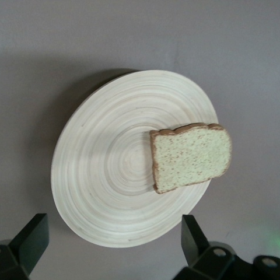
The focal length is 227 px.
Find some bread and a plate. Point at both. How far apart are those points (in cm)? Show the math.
Bread: at (191, 156), depth ≈ 39.9 cm
Plate: at (109, 168), depth ≈ 36.9 cm
Offset across the image ≈ 14.3 cm
Depth offset = 39.9 − 36.9 = 3.0 cm
Total distance = √(offset across the image² + depth offset²) = √(14.3² + 3.0²) = 14.6 cm
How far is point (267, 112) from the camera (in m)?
0.53
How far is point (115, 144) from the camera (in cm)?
36.0
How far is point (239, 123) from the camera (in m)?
0.50
